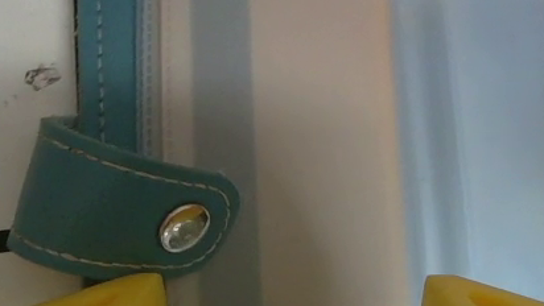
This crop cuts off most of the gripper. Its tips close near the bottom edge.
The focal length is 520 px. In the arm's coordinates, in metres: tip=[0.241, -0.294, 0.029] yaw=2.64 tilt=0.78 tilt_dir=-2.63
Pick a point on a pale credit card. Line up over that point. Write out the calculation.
Pale credit card: pixel (301, 170)
Spot straight below the gripper: (261, 287)
Offset right in the picture ~ 0.008 m
Offset up in the picture ~ 0.024 m
Picture right, in the arm's axes = (cos(yaw), sin(yaw)) = (cos(2.64), sin(2.64)) = (-0.877, 0.481)
Picture up, in the arm's axes = (-sin(yaw), cos(yaw)) = (-0.481, -0.877)
Move = offset right * picture right + offset up * picture up = 0.008 * (-0.877, 0.481) + 0.024 * (-0.481, -0.877) = (-0.019, -0.017) m
Target = tip + move = (0.241, -0.294) + (-0.019, -0.017) = (0.222, -0.311) m
Length of the move = sqrt((-0.019)**2 + (-0.017)**2) = 0.025 m
Lined up to begin with (within 0.02 m)? 0.025 >= 0.02, so no
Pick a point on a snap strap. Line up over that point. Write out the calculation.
Snap strap: pixel (119, 206)
Spot straight below the gripper: (261, 287)
Offset right in the picture ~ -0.031 m
Offset up in the picture ~ 0.016 m
Picture right, in the arm's axes = (cos(yaw), sin(yaw)) = (cos(2.64), sin(2.64)) = (-0.877, 0.481)
Picture up, in the arm's axes = (-sin(yaw), cos(yaw)) = (-0.481, -0.877)
Move = offset right * picture right + offset up * picture up = -0.031 * (-0.877, 0.481) + 0.016 * (-0.481, -0.877) = (0.019, -0.029) m
Target = tip + move = (0.241, -0.294) + (0.019, -0.029) = (0.260, -0.323) m
Length of the move = sqrt(0.019**2 + (-0.029)**2) = 0.035 m
Lined up to begin with (within 0.02 m)? 0.035 >= 0.02, so no
